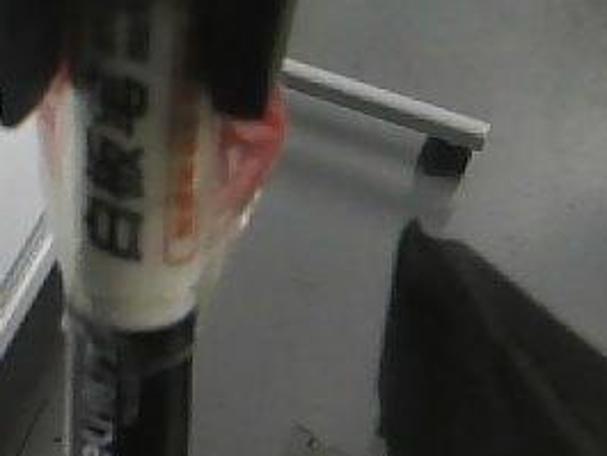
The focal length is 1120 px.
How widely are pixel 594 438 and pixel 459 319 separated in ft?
0.075

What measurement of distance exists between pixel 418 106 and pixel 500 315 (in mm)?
1249

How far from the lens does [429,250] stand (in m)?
0.115

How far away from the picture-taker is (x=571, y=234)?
136.8 centimetres

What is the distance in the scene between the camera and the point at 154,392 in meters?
0.118

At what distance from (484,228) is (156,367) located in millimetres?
1267

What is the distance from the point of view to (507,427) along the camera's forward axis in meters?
0.094

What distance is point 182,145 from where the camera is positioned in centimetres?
10.4

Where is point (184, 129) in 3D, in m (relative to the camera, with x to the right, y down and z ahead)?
(-0.011, -0.009, 0.103)

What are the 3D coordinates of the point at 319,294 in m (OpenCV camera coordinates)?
(0.017, 0.072, 1.286)

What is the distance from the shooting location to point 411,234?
0.399ft

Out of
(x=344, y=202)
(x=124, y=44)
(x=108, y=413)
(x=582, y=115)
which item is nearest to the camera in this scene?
(x=124, y=44)

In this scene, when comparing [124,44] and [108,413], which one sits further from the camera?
[108,413]

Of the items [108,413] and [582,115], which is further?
[582,115]

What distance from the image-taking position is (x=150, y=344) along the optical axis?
0.378 ft

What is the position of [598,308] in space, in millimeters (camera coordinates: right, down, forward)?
(320, 83, 1319)

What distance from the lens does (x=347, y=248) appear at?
4.339ft

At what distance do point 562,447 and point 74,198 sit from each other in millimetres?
49

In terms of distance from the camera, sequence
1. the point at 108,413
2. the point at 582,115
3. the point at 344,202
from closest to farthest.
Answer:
the point at 108,413 < the point at 344,202 < the point at 582,115

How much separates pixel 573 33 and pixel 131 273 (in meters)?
1.496

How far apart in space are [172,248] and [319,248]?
120.9 centimetres

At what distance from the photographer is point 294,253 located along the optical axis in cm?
131.3
